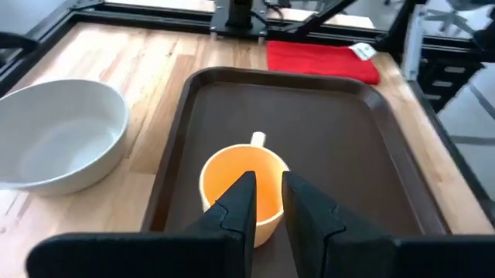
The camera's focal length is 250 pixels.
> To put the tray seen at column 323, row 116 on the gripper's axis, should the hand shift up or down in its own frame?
Shift down.
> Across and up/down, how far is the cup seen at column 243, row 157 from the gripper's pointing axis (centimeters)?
You'd move 1.7 cm to the left and 5.4 cm down.
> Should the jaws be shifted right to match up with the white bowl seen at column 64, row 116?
No
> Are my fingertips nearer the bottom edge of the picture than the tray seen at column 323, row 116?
Yes.
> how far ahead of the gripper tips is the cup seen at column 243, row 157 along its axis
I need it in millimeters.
Something like 151 mm.
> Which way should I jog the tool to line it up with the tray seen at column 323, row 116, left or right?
right
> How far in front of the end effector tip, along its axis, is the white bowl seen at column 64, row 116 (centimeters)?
Around 25.3 cm forward.
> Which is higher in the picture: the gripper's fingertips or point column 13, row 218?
In the picture, the gripper's fingertips appear higher than point column 13, row 218.
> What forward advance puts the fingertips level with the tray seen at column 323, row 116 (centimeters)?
Roughly 32.6 cm.
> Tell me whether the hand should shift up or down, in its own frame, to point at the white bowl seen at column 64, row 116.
Shift down.
